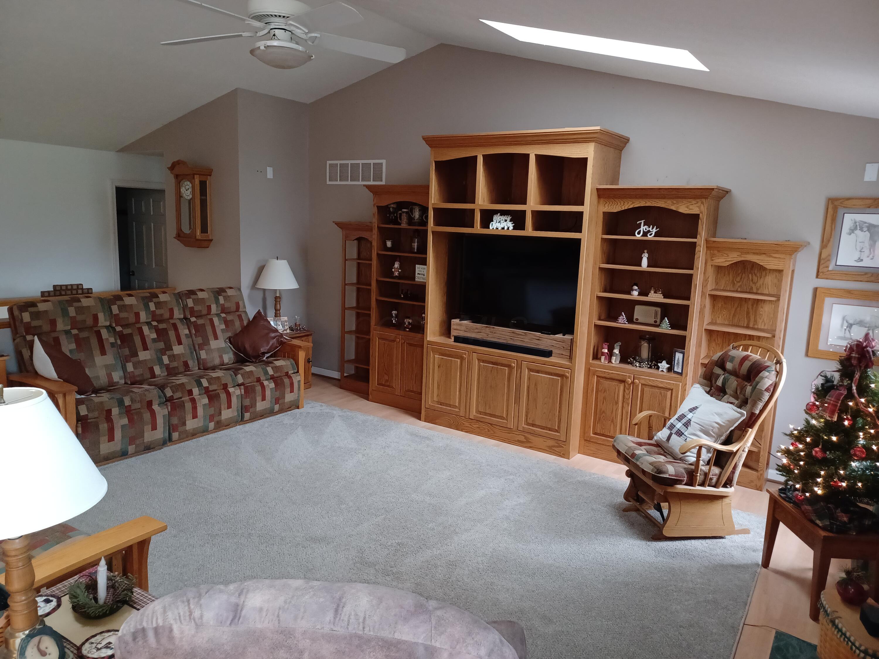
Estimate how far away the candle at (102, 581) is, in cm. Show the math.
Edge pixels: (102, 557), (101, 604)
Actual span ≈ 14.1 cm
Span in pixels = sqrt((102 - 101)^2 + (604 - 557)^2) = 47 px
Focal length ≈ 630 px
Depth = focal length * actual span / span in pixels = 630 * 14.1 / 47 = 189.0 cm
